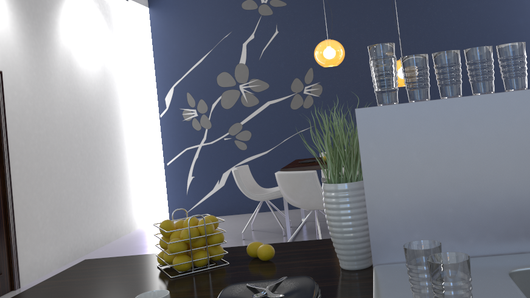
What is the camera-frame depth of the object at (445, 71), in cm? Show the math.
Edge pixels: (445, 51), (450, 97)
Physical size parallel to the image plane ≈ 12.1 cm
Size in the image = √((450 − 445)² + (97 − 51)²) = 46 px
Focal length ≈ 540 px
Depth = focal length × physical size / size in the image = 540 × 12.1 / 46 = 142.0 cm
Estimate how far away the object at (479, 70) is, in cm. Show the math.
Edge pixels: (478, 46), (482, 93)
Physical size parallel to the image plane ≈ 12.0 cm
Size in the image = √((482 − 478)² + (93 − 46)²) = 47 px
Depth = focal length × physical size / size in the image = 540 × 12.0 / 47 = 137.9 cm
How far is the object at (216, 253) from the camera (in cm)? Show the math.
Edge pixels: (208, 252), (225, 252)
Physical size parallel to the image plane ≈ 5.5 cm
Size in the image = 225 − 208 = 17 px
Depth = focal length × physical size / size in the image = 540 × 5.5 / 17 = 174.7 cm
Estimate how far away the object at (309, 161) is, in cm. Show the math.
Edge pixels: (299, 162), (317, 160)
Physical size parallel to the image plane ≈ 20.5 cm
Size in the image = √((317 − 299)² + (162 − 160)²) = 18 px
Depth = focal length × physical size / size in the image = 540 × 20.5 / 18 = 615.0 cm
